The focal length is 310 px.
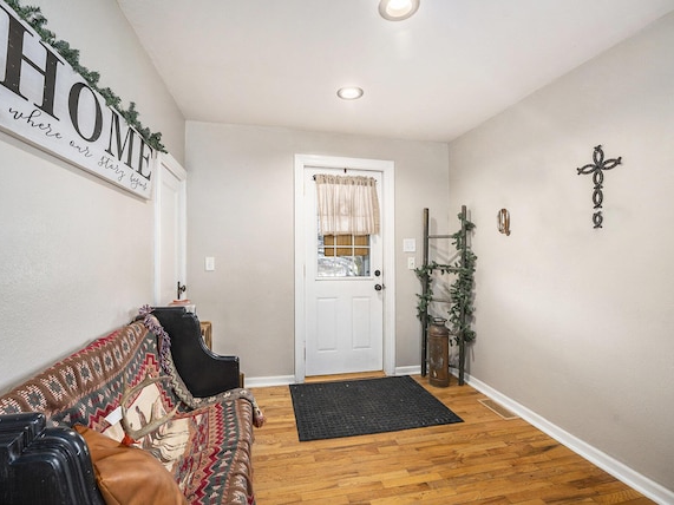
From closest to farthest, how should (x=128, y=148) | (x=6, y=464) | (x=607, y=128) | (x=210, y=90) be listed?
1. (x=6, y=464)
2. (x=128, y=148)
3. (x=607, y=128)
4. (x=210, y=90)

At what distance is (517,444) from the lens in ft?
7.03

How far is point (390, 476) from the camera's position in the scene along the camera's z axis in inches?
71.3

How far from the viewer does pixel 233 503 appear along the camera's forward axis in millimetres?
1010

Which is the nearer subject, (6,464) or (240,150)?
(6,464)

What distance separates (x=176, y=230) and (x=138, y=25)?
149cm

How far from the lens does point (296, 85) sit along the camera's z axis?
7.42ft

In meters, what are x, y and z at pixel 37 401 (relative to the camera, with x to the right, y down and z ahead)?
(-0.80, 0.40, 0.79)

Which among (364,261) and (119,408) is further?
(364,261)

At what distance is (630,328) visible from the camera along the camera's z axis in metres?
1.83

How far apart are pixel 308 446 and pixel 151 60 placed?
8.87 ft

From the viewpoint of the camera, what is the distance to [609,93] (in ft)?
6.33

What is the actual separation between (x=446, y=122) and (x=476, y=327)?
1978 mm

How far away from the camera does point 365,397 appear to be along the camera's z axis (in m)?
2.75

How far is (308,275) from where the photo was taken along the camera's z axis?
3.17 m

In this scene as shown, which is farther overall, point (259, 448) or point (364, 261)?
point (364, 261)

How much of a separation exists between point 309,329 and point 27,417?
9.03ft

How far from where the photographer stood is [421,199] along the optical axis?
3.40 metres

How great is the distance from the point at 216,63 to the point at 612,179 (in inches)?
100

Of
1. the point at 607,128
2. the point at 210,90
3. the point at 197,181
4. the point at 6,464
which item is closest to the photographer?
the point at 6,464

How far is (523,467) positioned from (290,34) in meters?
2.87

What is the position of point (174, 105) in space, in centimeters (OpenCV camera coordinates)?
(-132, -119, 246)

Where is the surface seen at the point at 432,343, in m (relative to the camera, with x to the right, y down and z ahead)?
(0.93, 0.89, 3.08)
